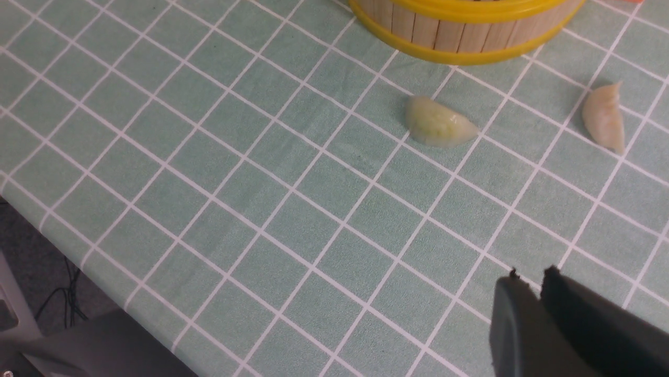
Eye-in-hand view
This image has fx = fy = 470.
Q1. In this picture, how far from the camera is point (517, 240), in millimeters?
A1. Roughly 343 millimeters.

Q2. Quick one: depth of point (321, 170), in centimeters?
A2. Looks like 36.8 centimeters.

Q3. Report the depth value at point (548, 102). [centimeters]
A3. Estimated at 37.3 centimeters.

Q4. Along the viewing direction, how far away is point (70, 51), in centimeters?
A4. The depth is 41.3 centimeters.

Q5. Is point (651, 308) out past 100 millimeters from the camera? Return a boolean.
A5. True

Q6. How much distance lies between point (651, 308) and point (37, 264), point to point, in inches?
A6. Estimated: 49.6 inches.

